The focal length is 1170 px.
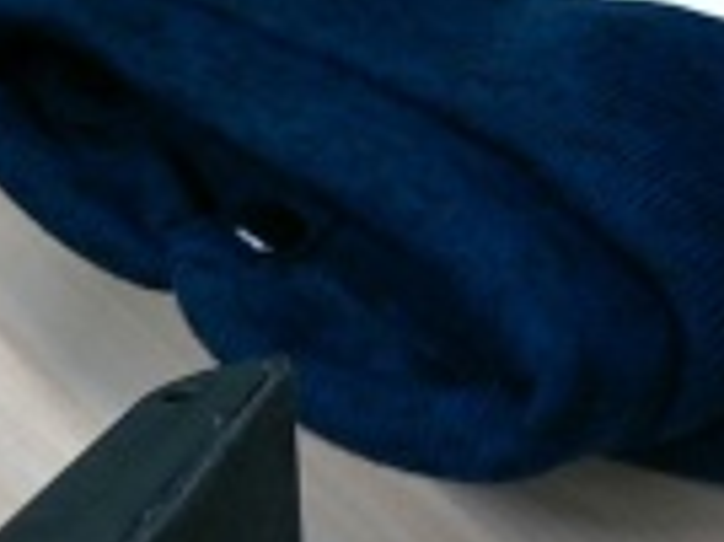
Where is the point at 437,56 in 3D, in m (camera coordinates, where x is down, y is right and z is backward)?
(-0.037, 0.014, -0.206)

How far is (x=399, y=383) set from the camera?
0.160 metres

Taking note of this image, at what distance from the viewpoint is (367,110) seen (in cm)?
19.1

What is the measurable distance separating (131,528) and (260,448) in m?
0.017

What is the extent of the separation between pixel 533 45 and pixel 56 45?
0.090 m

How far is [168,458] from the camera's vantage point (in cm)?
8.2

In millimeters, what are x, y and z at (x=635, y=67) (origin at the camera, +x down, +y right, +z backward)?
(-32, 43, -180)

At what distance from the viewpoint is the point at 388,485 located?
0.205m

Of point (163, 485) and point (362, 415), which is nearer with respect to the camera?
point (163, 485)

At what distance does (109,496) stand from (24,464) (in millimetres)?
168

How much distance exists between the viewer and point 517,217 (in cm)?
16.1

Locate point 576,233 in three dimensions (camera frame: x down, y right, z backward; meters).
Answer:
(-0.005, 0.030, -0.160)

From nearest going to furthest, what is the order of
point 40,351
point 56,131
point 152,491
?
1. point 152,491
2. point 56,131
3. point 40,351

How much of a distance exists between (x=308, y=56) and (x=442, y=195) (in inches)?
2.20

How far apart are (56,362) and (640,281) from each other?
13.9cm

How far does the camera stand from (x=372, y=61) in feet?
0.685

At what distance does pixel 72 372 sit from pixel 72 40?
0.067 m

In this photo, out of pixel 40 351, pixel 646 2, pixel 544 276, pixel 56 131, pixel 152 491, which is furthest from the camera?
pixel 40 351

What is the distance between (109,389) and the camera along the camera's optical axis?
0.794 ft

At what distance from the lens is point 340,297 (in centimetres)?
18.5

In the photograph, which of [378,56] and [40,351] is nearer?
[378,56]

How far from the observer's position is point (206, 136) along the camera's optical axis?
0.206 meters
